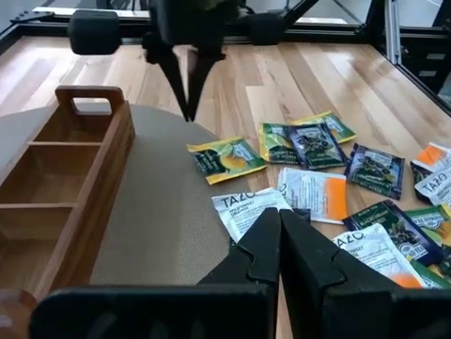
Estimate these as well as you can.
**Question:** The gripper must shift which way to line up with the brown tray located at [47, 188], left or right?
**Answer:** Hmm, left.

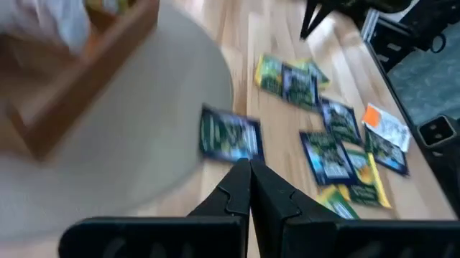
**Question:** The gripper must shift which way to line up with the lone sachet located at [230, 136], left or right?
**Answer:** Hmm, left.

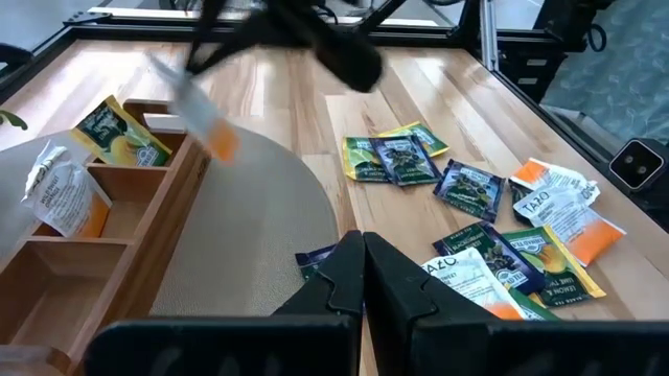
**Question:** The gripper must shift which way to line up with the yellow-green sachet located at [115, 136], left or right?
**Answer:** Hmm, left.

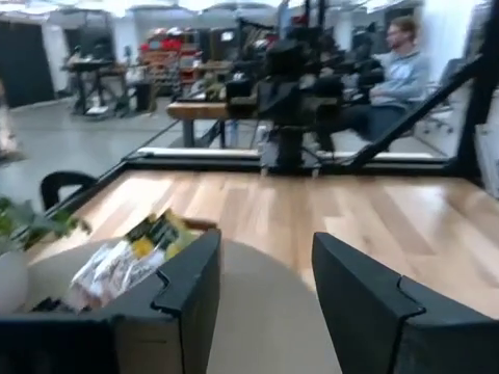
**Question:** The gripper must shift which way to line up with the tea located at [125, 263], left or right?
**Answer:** Hmm, left.

